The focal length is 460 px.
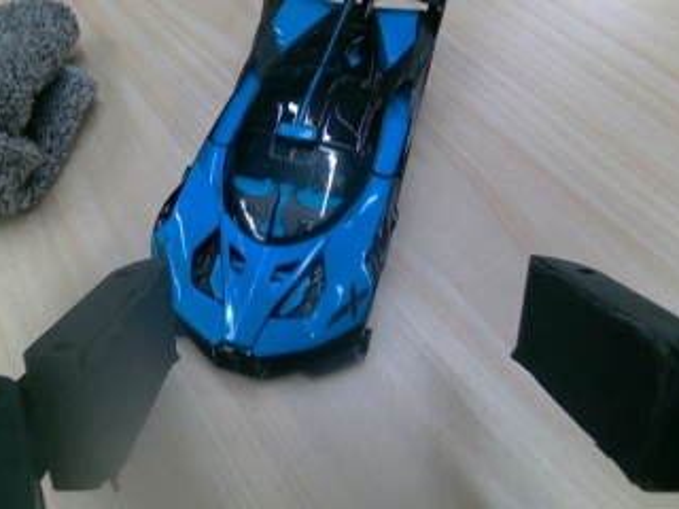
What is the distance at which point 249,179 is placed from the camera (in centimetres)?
13.5

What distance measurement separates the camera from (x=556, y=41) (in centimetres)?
20.8

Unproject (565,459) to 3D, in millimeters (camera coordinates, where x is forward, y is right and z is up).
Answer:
(126, 59, -54)

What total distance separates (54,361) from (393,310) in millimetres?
103

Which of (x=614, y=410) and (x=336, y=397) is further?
(x=336, y=397)

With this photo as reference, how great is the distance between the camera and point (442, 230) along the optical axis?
0.159 meters

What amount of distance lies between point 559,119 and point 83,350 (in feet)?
0.609

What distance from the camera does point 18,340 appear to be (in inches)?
5.35

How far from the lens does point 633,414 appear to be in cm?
7.0

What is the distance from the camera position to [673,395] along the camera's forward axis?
0.212 ft

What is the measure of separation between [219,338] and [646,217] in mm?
146

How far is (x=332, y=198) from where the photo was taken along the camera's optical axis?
133mm

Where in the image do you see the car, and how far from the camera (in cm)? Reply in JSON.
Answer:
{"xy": [302, 202], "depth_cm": 13.2}

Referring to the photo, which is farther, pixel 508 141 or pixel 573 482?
pixel 508 141

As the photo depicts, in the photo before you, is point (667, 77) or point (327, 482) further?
point (667, 77)

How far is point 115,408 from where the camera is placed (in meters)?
0.067

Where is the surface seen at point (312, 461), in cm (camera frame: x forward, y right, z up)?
(12.3, -0.7, -5.5)

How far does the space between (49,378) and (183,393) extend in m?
0.077
